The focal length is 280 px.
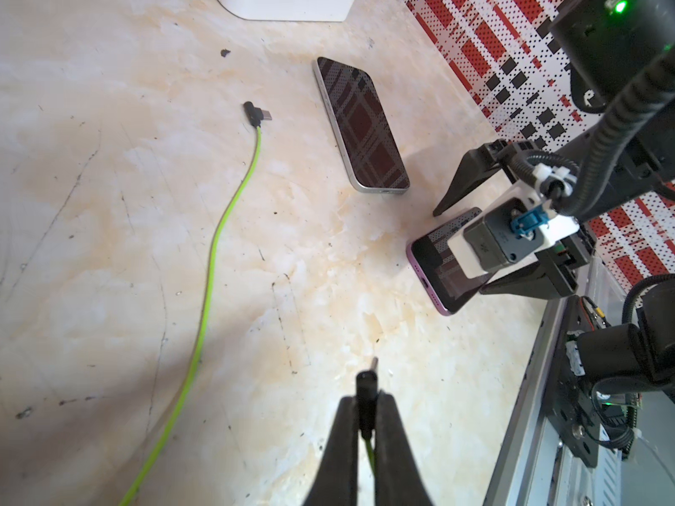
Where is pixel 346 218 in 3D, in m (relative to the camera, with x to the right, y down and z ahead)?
(0.009, -0.027, 0.238)

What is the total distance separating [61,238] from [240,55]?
19.2cm

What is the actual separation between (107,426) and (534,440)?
11.93 inches

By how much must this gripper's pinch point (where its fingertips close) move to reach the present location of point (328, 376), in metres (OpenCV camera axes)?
(-0.014, 0.023, 0.085)

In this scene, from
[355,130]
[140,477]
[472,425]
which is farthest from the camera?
[355,130]

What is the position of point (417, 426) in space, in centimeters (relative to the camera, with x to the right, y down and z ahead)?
(5.6, 11.3, 19.4)

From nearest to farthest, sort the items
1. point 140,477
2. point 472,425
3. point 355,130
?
point 140,477
point 472,425
point 355,130

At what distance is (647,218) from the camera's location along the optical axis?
0.433 m

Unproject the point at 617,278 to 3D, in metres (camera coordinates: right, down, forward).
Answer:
(0.535, 0.046, 0.493)

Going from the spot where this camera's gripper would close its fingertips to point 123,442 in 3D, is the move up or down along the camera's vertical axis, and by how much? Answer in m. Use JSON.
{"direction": "down", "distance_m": 0.025}

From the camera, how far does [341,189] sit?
0.248 metres

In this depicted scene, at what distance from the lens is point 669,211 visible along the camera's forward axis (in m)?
0.411

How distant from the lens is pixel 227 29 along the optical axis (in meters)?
0.258

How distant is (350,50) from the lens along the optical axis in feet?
1.143

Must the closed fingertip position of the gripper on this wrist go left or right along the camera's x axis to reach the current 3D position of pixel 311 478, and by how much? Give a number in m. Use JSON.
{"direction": "left", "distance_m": 0.023}

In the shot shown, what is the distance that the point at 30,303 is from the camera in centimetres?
13.5

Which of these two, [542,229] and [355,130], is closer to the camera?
[542,229]

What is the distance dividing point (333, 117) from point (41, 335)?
23.9cm

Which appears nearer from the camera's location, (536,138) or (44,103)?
(44,103)

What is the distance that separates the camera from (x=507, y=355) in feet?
0.871

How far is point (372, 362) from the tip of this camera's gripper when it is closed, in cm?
10.6

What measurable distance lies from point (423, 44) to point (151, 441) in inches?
23.03

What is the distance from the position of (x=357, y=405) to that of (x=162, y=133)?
195 mm

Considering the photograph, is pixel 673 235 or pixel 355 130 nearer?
pixel 355 130

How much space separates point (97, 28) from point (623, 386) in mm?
515

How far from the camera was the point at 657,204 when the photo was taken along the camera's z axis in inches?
16.48

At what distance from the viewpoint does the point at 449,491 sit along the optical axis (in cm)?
18.6
